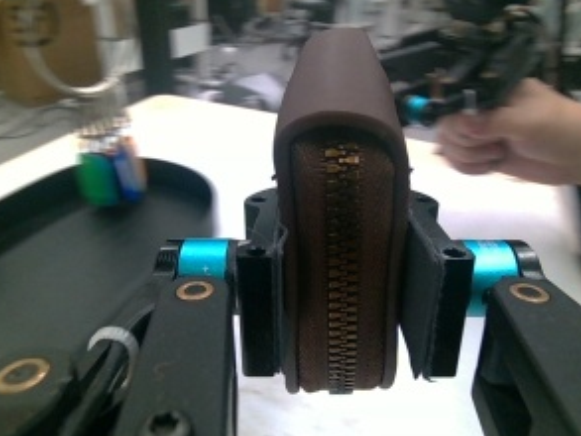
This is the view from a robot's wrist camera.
Depth comparison between the surface at [262, 351] and the surface at [476, 226]: which is farther?
Answer:
surface at [476, 226]
What is the direct line distance between the surface at [488, 133] and the surface at [365, 312]? [mm] Leave out the unit.
Answer:
250
Say the depth of the surface at [246, 26]. [mm] Leave out the unit.
Answer:
3750
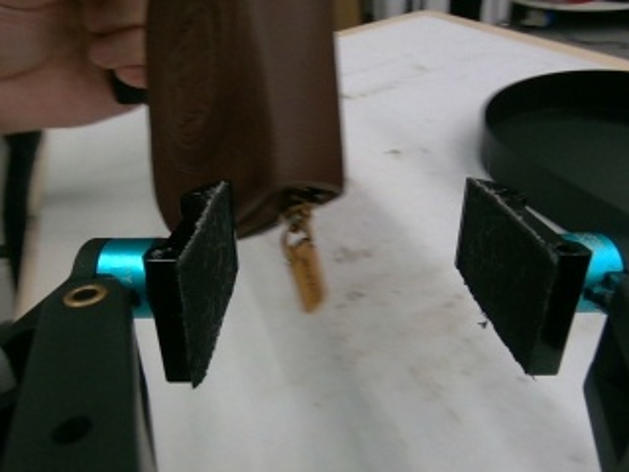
Depth comparison between the surface at [521, 441] and the surface at [8, 213]: which is farther?
Answer:
surface at [8, 213]
What is the direct line distance between the surface at [105, 154] and the surface at [447, 103]? [mm] Leave out the unit.
Answer:
308
Say the depth of the surface at [384, 187]. [mm] Leave out the unit.
Answer:
288
